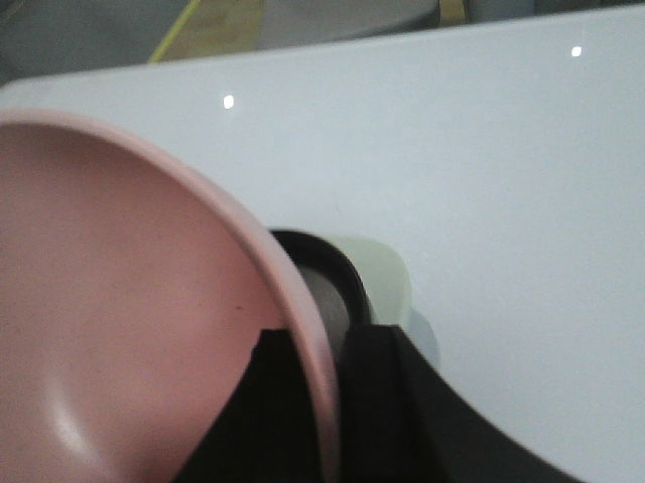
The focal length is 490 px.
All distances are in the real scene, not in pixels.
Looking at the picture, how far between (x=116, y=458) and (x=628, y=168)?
1.321 feet

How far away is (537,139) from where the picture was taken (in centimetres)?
43.3

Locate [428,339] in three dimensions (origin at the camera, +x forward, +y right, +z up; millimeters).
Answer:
(362, 79, -80)

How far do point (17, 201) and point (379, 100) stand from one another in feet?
1.42

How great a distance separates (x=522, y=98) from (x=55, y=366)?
1.450ft

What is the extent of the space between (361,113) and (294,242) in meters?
0.22

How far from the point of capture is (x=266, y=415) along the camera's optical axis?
0.08 meters

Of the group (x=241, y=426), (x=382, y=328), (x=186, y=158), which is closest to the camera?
(x=241, y=426)

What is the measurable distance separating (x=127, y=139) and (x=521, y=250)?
0.34 meters

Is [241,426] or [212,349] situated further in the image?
[212,349]

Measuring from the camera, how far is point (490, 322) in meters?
0.36

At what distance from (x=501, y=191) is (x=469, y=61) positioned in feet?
0.57

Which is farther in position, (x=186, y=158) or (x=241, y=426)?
(x=186, y=158)

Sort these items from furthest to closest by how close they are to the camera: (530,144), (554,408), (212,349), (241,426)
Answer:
(530,144) → (554,408) → (212,349) → (241,426)

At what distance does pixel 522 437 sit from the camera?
0.31 meters

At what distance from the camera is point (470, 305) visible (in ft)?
1.21

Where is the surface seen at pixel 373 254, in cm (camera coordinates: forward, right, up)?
(34.6, 3.7, -1.7)

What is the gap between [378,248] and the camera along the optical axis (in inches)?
13.74

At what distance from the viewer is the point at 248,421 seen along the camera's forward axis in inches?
3.08

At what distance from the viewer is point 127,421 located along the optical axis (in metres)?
0.15

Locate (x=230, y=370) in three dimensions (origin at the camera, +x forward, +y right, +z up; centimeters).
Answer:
(14.6, -2.6, -4.1)

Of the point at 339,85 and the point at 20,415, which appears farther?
the point at 339,85

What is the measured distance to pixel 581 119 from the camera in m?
0.43
